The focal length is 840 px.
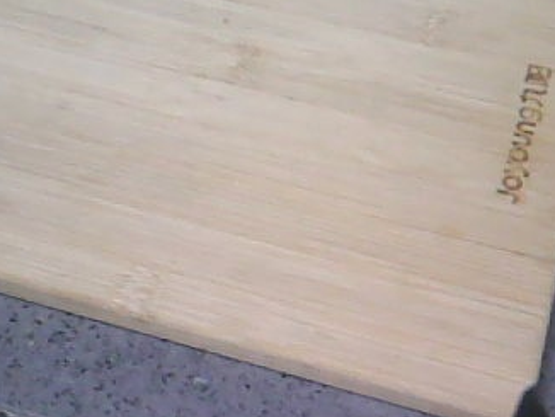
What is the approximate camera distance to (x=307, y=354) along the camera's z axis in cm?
28.7

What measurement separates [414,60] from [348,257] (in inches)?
3.90

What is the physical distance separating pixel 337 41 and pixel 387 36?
0.070 feet

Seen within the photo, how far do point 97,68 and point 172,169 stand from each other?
62mm

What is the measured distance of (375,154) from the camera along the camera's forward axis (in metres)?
0.329

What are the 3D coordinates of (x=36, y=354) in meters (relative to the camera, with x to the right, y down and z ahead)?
(-0.087, 0.053, 0.307)

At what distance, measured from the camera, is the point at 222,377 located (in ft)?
0.984

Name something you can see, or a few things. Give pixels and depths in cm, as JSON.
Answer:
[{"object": "wooden cutting board", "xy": [203, 116], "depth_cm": 34.2}]

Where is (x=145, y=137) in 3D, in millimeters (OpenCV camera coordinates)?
(-52, -28, 338)

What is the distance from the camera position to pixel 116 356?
30.6 cm

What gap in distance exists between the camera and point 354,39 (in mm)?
362

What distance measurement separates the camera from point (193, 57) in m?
0.360

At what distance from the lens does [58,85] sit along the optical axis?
1.161 feet

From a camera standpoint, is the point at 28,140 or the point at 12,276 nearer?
the point at 12,276

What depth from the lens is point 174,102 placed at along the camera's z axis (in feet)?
1.138

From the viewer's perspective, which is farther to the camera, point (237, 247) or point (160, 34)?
point (160, 34)

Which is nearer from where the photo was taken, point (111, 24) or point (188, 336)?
point (188, 336)

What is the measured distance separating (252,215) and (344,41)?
94mm
